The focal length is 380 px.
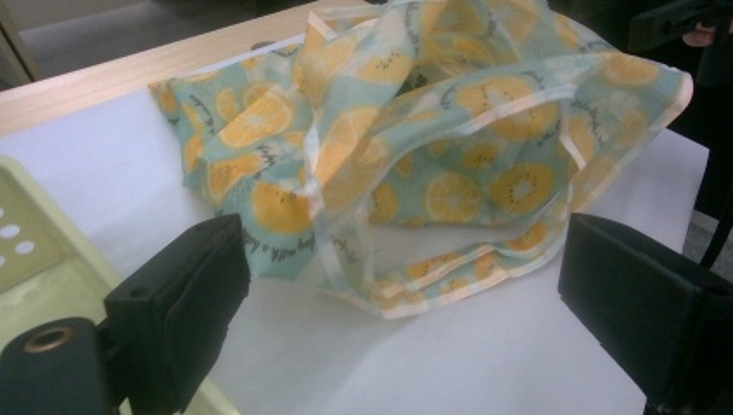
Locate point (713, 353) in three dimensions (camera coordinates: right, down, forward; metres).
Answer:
(0.057, 0.024, 0.061)

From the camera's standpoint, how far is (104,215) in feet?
0.915

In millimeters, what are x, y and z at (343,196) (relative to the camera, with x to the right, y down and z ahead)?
(-13, -6, 199)

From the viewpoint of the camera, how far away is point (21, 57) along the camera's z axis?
119.8 centimetres

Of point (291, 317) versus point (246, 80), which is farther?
point (246, 80)

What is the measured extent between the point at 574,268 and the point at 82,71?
0.523 m

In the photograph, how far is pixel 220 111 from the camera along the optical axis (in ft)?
1.030

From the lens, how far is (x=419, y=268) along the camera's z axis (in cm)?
28.5

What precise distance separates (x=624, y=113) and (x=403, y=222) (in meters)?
0.178

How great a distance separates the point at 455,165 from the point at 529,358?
0.147 meters

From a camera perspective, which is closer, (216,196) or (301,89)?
(216,196)

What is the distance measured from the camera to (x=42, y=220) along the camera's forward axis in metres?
0.223

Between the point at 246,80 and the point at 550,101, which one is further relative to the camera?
the point at 246,80

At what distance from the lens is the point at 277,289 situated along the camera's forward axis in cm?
26.0

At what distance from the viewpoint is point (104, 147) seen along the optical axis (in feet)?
1.060

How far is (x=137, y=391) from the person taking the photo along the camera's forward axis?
0.198ft
